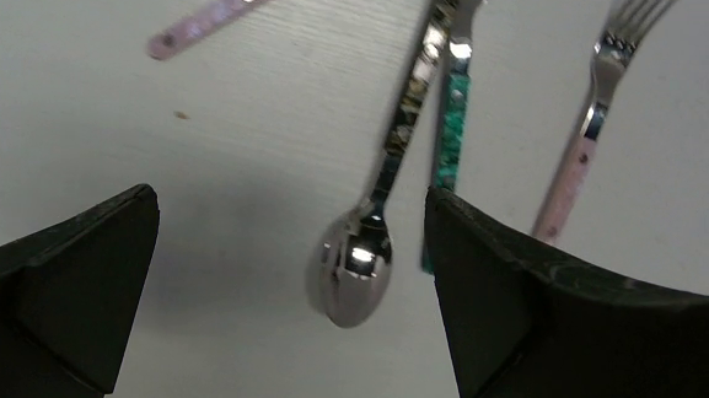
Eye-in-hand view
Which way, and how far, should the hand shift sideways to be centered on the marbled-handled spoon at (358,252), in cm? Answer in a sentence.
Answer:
To be in line with the marbled-handled spoon at (358,252), the fingertips should slide 3.3 cm to the right.
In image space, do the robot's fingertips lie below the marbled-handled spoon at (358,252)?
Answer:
No.
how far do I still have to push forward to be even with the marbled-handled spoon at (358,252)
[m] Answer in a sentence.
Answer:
In the pointing direction, the distance still to close between the jaws and the marbled-handled spoon at (358,252) is 0.036 m.
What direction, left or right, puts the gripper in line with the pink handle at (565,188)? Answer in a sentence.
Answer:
To bring the tool in line with the pink handle at (565,188), nudge it right.
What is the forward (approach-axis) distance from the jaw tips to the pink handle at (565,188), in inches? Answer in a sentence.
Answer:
The remaining forward travel before the fingers are even with the pink handle at (565,188) is 3.2 in.
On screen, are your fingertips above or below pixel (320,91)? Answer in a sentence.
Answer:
The fingertips appear below pixel (320,91) in the camera image.
